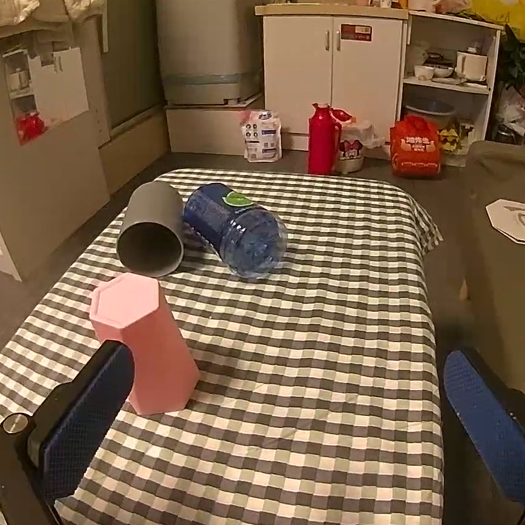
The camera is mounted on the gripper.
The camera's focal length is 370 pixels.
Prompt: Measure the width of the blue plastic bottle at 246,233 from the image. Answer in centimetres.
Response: 6.1 cm

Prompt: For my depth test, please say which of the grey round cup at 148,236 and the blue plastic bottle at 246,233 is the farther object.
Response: the grey round cup

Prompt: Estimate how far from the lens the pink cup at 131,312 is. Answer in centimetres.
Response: 21.2 cm

